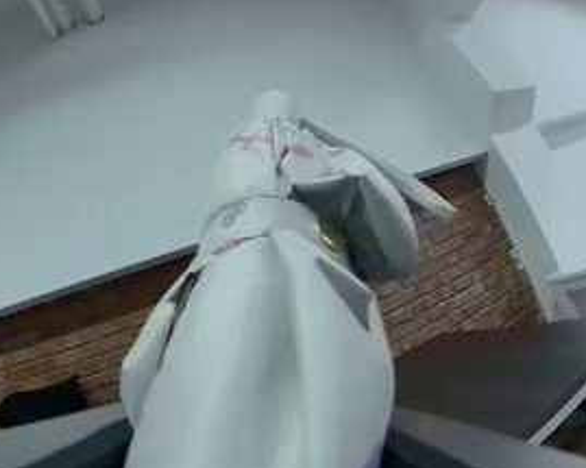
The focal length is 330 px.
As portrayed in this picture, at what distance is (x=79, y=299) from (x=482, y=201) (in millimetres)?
1912

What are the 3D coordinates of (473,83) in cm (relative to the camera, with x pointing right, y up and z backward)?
(89.4, 72.5, -144.9)

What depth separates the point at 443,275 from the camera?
141.6 centimetres

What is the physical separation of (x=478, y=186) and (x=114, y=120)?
1778 mm

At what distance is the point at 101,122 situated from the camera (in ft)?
3.909

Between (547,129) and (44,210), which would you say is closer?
(44,210)

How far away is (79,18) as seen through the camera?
53.55 inches

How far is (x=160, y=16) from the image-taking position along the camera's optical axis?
1.456 meters

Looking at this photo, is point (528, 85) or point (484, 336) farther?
point (528, 85)

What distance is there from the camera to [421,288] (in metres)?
1.375

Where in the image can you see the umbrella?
(262,377)

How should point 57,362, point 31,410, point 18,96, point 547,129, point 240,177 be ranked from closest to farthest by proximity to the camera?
1. point 240,177
2. point 31,410
3. point 57,362
4. point 18,96
5. point 547,129

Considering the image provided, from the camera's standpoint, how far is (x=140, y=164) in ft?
3.829

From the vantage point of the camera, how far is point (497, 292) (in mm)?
1449

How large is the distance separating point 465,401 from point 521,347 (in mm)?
267

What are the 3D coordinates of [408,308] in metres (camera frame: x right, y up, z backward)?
(0.483, -0.306, -1.334)

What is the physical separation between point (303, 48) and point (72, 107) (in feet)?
3.731

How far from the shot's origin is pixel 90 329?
105.7cm
